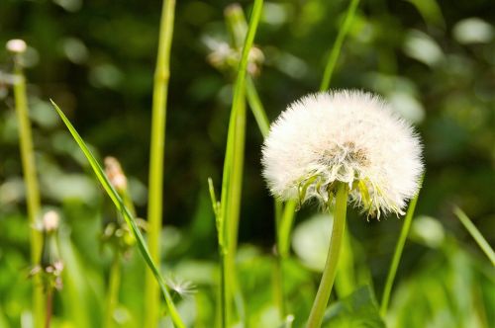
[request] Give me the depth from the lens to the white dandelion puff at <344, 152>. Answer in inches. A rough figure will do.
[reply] 13
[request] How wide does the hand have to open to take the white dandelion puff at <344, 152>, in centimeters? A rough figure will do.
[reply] 4
